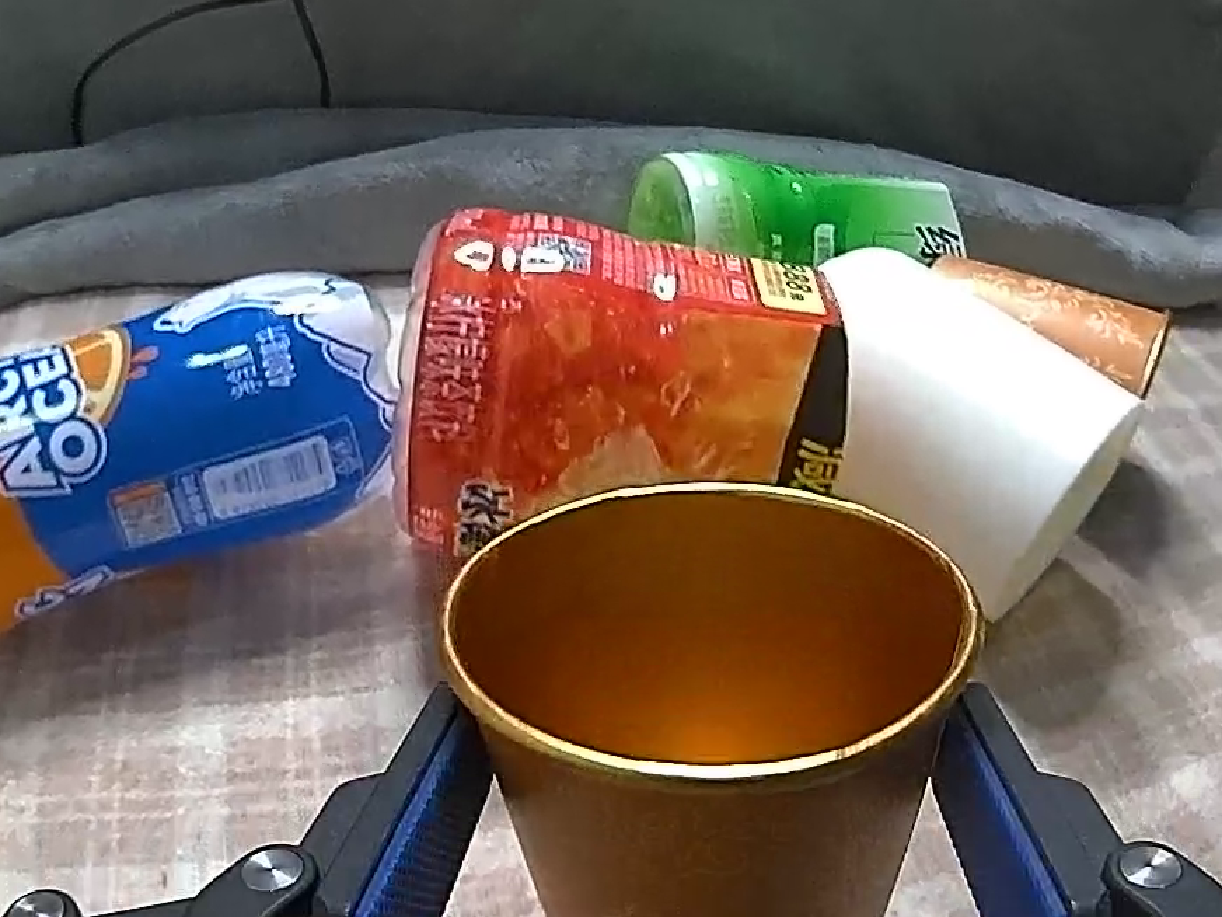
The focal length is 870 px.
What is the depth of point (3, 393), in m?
0.143
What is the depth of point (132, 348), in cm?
16.2
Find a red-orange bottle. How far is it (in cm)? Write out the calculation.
Position in the image: (618, 383)
Opposite edges: (401, 370), (784, 447)
Size in pixels = √((784 - 401)² + (447 - 370)²) = 391 px
Real size ≈ 8.2 cm
Depth = focal length × real size / size in pixels = 870 × 8.2 / 391 = 18.2 cm
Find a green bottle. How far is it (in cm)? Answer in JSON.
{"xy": [785, 209], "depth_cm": 28.2}
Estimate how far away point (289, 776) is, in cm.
16.5
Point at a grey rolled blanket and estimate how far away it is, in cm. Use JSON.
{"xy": [167, 189], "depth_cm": 27.0}
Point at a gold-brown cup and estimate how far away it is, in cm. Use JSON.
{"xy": [714, 805], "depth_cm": 8.3}
